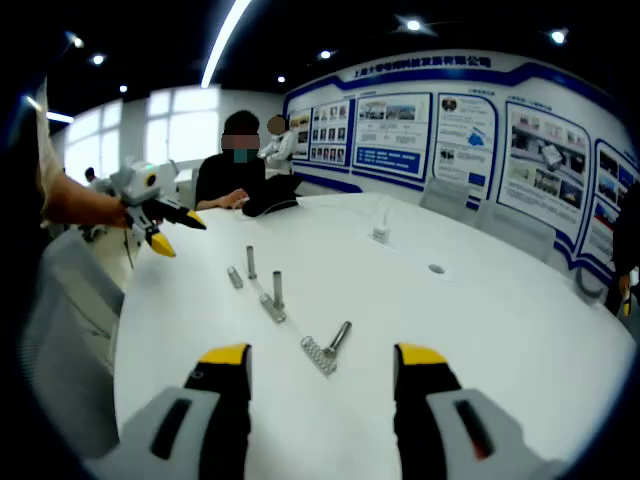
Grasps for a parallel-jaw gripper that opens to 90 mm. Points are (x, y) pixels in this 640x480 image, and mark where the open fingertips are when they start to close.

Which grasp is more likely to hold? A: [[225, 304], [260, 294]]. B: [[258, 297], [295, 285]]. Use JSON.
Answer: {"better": "B", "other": "misses"}

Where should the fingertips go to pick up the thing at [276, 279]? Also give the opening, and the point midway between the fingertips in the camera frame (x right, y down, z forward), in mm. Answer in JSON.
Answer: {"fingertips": [[267, 282], [285, 303]], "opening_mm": 53, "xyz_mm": [-64, 60, 275]}

